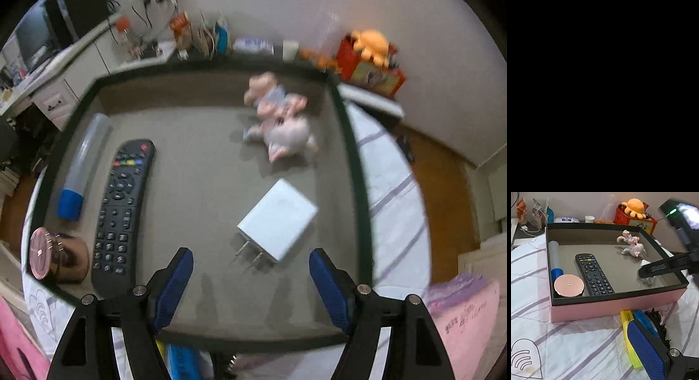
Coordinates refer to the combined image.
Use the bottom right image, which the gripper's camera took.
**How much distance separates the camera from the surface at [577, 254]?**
Measured from the camera, the surface at [577, 254] is 330mm away.

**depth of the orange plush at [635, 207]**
Relative to the camera, the orange plush at [635, 207] sits at a depth of 1058mm.

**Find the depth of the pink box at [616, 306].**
The z-distance from the camera to the pink box at [616, 306] is 241mm.

